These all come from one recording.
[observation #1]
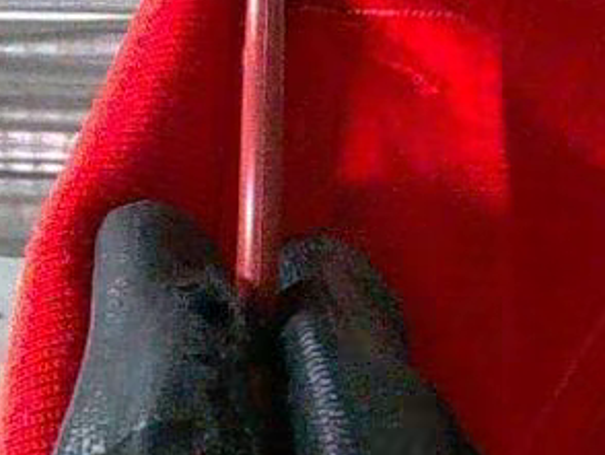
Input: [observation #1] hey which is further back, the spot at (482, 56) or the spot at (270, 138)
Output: spot at (482, 56)
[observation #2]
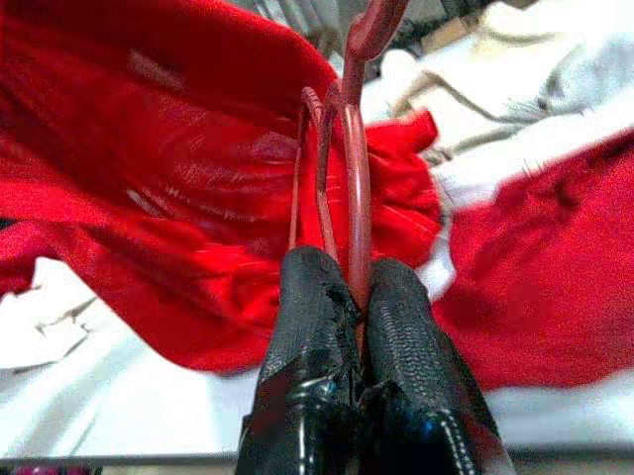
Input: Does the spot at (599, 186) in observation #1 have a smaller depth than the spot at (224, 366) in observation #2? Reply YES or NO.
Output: YES
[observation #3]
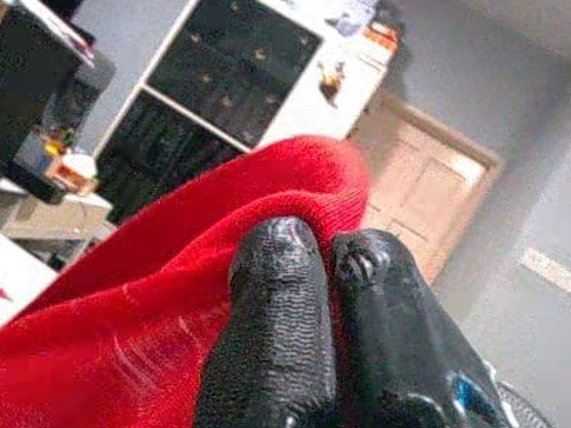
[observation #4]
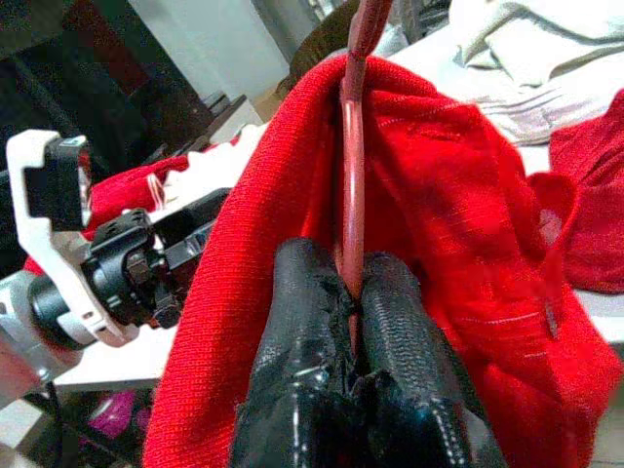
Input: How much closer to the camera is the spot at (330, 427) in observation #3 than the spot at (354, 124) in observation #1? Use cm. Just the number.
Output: 6.2
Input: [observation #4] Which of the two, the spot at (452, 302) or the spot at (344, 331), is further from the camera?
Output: spot at (452, 302)
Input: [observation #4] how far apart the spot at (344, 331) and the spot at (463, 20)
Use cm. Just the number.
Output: 53.2
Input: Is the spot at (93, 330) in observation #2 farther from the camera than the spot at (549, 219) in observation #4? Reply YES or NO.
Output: YES
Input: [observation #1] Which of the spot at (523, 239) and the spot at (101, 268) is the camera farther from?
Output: spot at (523, 239)
